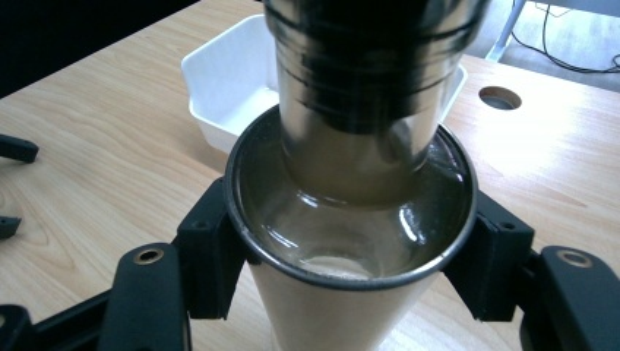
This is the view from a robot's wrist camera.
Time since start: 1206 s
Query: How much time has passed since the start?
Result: 1206 s
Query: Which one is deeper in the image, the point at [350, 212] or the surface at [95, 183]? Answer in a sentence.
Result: The surface at [95, 183] is the more distant one.
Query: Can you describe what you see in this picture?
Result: A black gripper is around a light-coloured cup with a shiny metallic cylinder above its open top, and a white container sits behind it on a wooden table.
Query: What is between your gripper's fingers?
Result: A cup with a metallic rim
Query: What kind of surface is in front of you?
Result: A light wood-grain table
